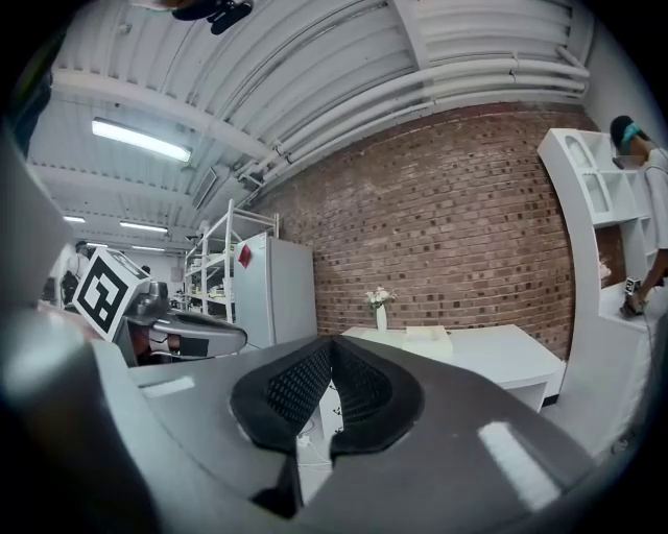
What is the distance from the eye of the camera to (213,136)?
114.9 cm

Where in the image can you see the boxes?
(426, 337)

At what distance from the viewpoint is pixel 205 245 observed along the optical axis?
1.791 metres

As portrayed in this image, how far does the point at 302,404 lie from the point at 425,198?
4.283 ft

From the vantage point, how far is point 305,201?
5.478ft

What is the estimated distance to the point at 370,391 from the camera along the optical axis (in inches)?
2.46

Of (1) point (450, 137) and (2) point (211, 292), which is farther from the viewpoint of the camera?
(2) point (211, 292)

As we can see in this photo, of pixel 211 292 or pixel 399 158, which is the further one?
pixel 211 292

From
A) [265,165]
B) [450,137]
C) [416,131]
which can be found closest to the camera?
[450,137]

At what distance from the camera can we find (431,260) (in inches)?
39.15

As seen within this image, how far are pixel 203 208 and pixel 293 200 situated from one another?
2007 millimetres

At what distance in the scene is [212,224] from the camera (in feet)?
9.602

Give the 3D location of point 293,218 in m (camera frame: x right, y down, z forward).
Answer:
(-0.467, -0.512, 1.747)

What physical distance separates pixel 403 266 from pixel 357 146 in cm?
124.8

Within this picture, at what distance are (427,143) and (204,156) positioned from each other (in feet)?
8.700

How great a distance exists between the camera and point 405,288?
3.542 feet

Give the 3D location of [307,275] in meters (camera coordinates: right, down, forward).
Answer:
(-0.240, 0.117, 1.384)

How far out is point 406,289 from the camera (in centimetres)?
107.5
